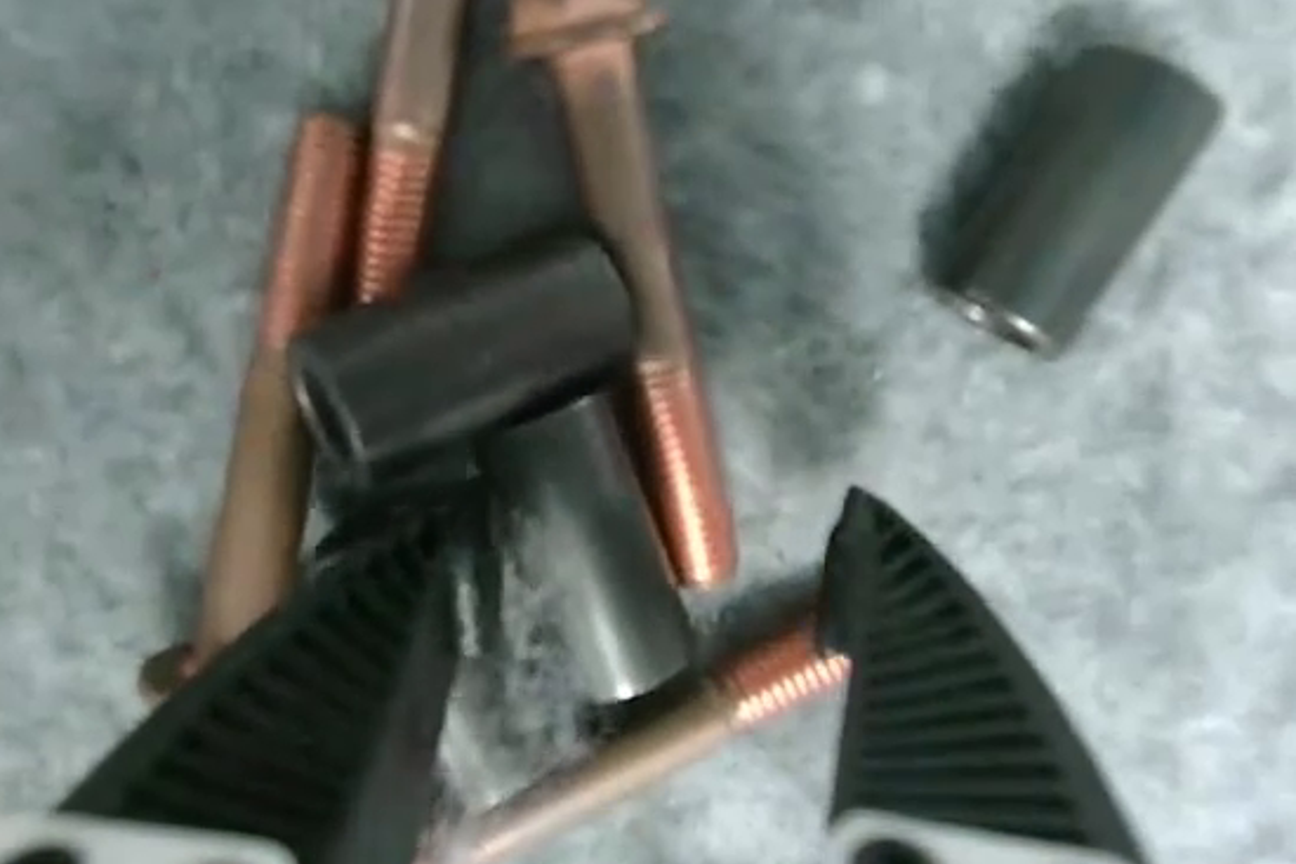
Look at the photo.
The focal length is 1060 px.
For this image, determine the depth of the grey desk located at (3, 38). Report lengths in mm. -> 115 mm, roughly.
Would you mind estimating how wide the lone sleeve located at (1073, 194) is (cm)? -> I'd estimate 2.1 cm.
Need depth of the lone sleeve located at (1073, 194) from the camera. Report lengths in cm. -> Looks like 11.6 cm.
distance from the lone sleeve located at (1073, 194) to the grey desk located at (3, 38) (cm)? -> About 11.7 cm, straight-line.
